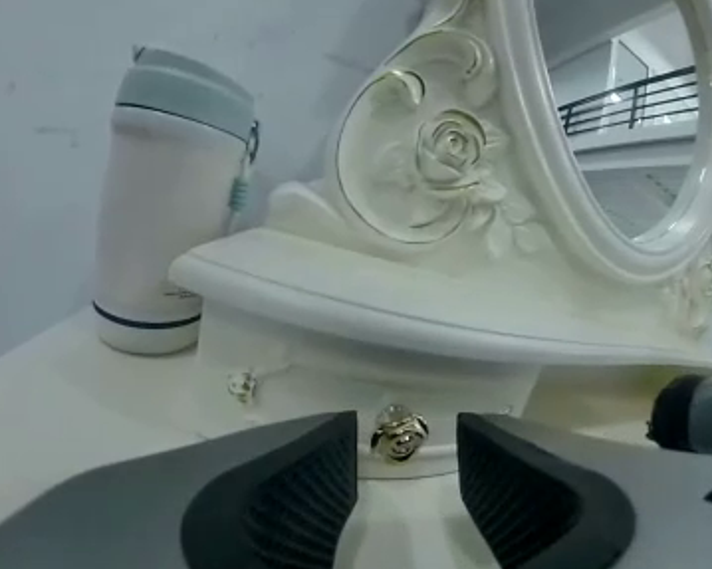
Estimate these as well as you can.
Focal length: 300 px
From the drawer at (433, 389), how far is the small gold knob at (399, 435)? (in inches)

About 1.0in.

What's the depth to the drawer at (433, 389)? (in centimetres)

About 12.9cm.

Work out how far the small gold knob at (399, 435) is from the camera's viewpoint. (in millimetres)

About 126mm.

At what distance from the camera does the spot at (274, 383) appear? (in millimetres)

About 121mm.

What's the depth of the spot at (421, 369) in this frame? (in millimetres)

About 122mm.

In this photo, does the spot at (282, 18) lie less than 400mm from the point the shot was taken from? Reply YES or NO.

YES.

